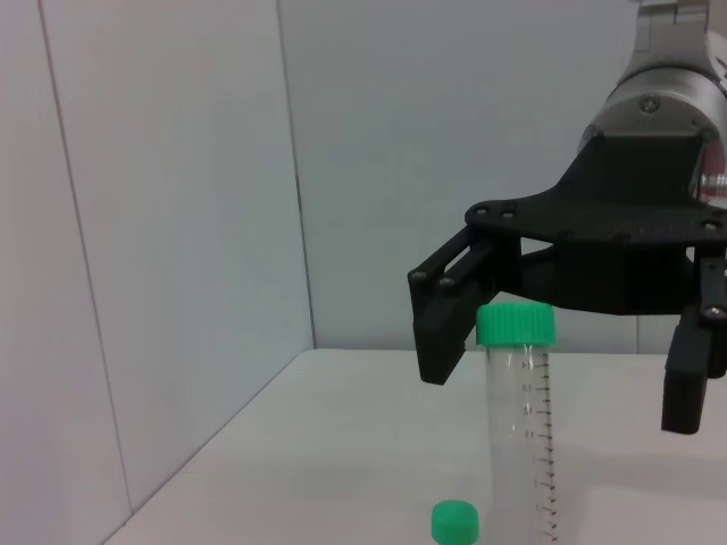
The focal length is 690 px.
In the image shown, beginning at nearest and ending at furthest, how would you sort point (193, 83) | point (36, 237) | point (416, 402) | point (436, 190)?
point (36, 237), point (193, 83), point (416, 402), point (436, 190)

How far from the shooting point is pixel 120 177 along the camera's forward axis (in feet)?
1.722

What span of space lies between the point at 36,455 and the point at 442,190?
1.667 feet

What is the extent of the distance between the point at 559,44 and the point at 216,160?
0.370 m

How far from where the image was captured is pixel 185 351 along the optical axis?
61.3 centimetres

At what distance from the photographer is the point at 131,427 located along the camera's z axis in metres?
0.541

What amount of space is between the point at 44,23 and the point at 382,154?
0.421m

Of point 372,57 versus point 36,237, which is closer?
point 36,237

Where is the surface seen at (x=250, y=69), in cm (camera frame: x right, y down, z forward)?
(-10.9, -21.5, 72.3)

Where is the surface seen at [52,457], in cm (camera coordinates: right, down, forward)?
(-20.1, 12.0, 46.3)

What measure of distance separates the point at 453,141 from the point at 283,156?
0.641 ft

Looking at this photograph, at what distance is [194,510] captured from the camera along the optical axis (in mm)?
544

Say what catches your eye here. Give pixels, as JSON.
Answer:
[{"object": "clear graduated tube", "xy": [521, 432]}]

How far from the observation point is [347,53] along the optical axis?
779 millimetres

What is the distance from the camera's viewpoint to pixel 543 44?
2.372 feet

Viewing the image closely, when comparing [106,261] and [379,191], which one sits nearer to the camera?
[106,261]

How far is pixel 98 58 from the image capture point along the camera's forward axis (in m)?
0.501

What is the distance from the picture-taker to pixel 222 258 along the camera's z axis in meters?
0.670
